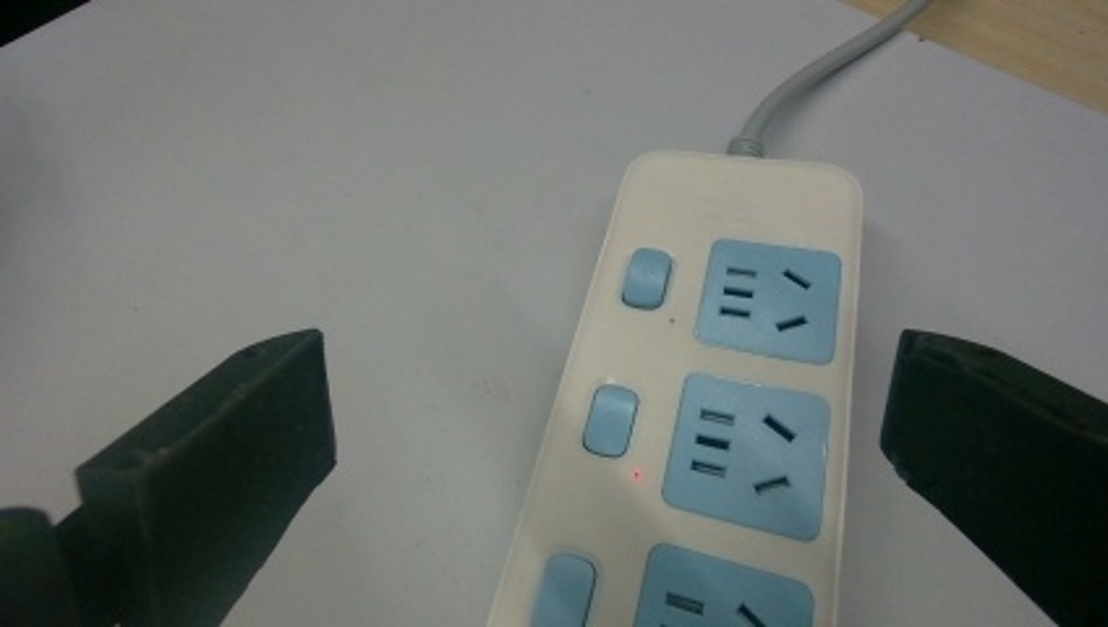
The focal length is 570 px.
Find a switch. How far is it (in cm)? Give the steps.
Position in the image: (610, 419)
Edge pixels: (601, 456), (618, 387)
Apparent size = sqrt((618 - 601)^2 + (456 - 387)^2) = 71 px
Physical size ≈ 1.8 cm
Depth = focal length * physical size / apparent size = 570 * 1.8 / 71 = 14.5 cm
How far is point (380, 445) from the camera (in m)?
0.182
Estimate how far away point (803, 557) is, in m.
0.117
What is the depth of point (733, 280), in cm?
15.3
